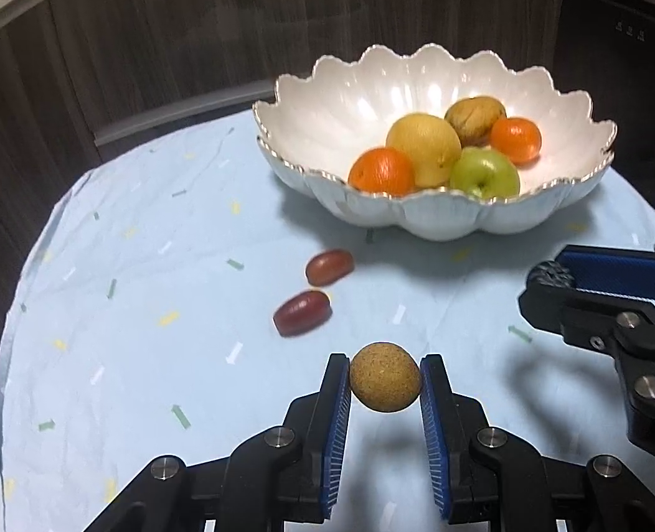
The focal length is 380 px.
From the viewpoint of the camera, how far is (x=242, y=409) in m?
0.187

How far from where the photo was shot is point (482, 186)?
22.5 centimetres

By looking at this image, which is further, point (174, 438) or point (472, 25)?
point (472, 25)

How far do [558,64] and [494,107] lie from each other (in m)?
0.545

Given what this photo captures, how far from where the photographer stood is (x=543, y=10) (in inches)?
23.22

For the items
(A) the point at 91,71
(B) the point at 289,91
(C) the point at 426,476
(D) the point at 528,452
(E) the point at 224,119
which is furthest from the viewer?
(A) the point at 91,71

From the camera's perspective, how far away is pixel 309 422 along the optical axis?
0.273ft

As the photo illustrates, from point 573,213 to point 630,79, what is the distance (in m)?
0.478

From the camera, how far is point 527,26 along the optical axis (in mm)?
621

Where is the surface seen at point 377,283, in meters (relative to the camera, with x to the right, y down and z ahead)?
(0.031, 0.011, 0.234)

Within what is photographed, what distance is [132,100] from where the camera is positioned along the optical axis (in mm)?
629

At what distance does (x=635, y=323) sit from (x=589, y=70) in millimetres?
738

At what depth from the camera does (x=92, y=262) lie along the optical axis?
0.277 meters

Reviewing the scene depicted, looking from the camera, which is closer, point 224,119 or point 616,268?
point 616,268

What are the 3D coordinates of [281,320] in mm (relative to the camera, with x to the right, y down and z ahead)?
(-26, 30, 211)

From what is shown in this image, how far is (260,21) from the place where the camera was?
57.7cm

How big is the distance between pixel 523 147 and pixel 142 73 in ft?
2.176

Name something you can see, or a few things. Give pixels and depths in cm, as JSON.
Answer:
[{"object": "white scalloped bowl", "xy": [563, 126], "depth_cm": 27.8}, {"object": "small round tan fruit", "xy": [384, 386], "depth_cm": 10.5}, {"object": "blue cloth", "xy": [140, 294], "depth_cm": 24.9}]
